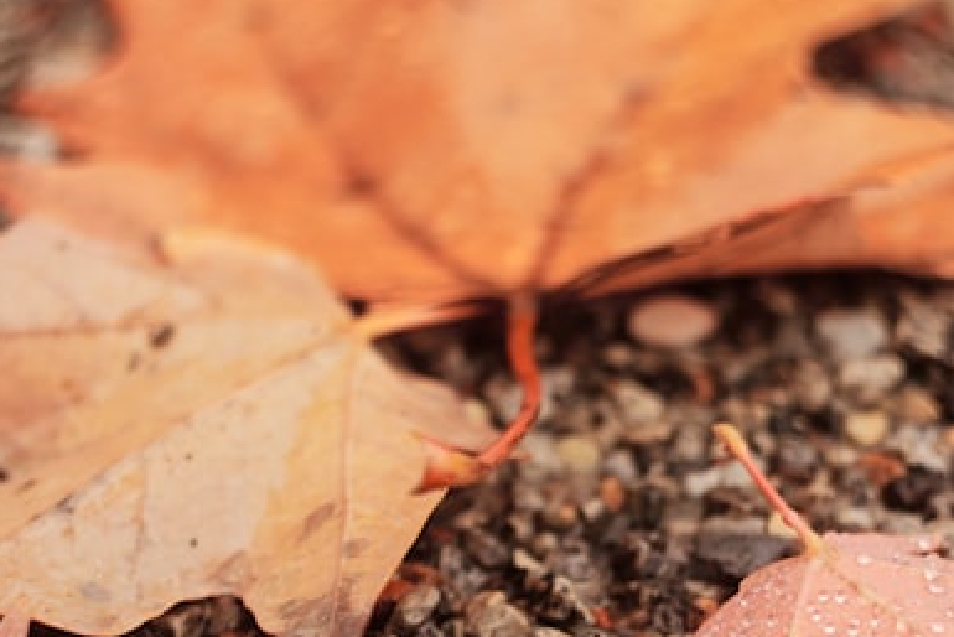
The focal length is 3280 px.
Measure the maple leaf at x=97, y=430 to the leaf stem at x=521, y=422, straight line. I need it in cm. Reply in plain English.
distance from the maple leaf at x=97, y=430 to the leaf stem at x=521, y=422 is roughly 3.7 cm
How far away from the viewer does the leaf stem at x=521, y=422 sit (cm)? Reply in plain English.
The photo places the leaf stem at x=521, y=422 at a depth of 28.9 cm.
